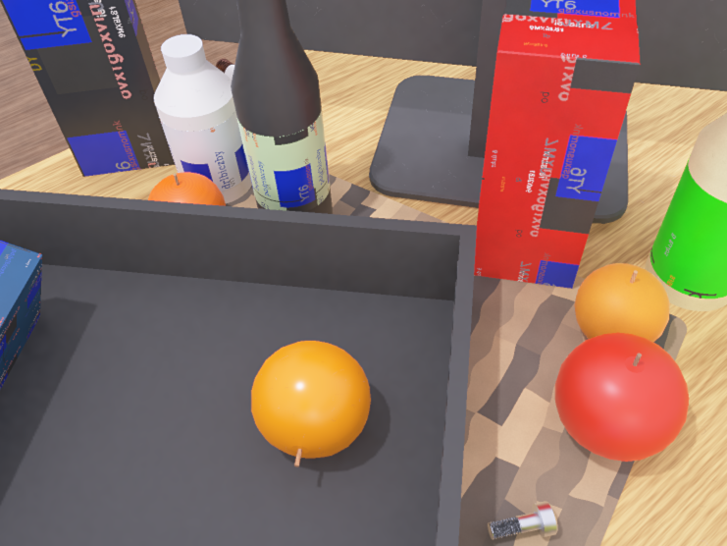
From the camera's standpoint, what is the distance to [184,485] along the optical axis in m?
0.437

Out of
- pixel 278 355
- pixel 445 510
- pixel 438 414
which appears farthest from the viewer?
pixel 438 414

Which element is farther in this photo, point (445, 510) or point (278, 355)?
point (278, 355)

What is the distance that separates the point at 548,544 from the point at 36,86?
2168mm

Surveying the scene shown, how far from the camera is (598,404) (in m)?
0.396

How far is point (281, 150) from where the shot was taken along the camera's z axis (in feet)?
1.588

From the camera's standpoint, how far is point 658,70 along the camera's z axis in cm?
53.9

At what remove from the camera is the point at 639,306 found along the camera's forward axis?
17.62 inches

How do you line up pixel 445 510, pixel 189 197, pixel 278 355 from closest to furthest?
1. pixel 445 510
2. pixel 278 355
3. pixel 189 197

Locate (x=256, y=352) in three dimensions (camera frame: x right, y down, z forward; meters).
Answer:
(-0.076, 0.056, 0.498)

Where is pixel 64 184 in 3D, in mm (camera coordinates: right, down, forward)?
(-268, -79, 626)

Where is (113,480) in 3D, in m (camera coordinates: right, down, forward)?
(-0.157, 0.131, 0.441)

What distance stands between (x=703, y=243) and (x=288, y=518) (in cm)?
32.2

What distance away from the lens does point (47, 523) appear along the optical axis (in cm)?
42.5

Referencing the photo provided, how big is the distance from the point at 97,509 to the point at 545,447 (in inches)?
11.12

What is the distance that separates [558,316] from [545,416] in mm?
84

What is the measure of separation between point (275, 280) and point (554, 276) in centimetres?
21.1

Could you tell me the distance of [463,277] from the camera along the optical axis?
0.441 metres

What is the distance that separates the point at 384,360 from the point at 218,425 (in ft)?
0.394

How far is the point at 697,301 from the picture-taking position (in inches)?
19.75

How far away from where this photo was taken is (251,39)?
43.6 centimetres
